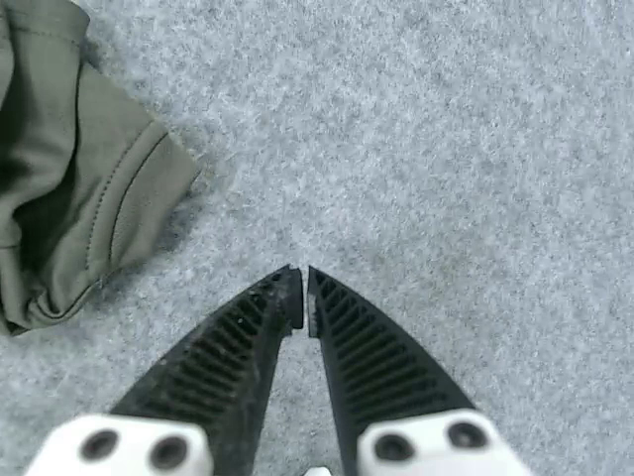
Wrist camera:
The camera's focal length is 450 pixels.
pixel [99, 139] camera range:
0.173 m
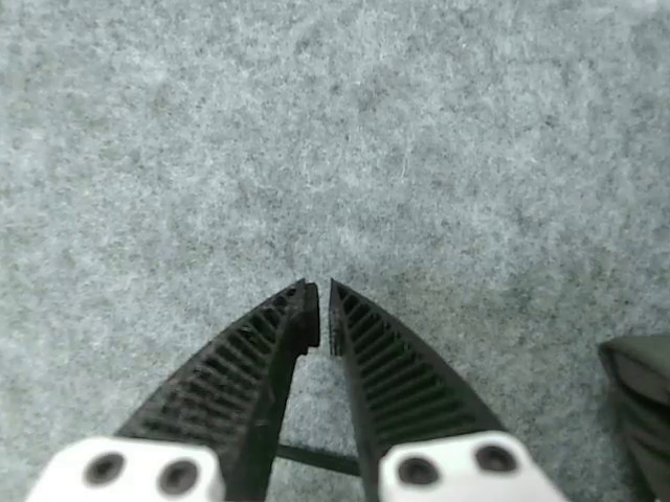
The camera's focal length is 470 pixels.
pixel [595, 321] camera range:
0.137 m
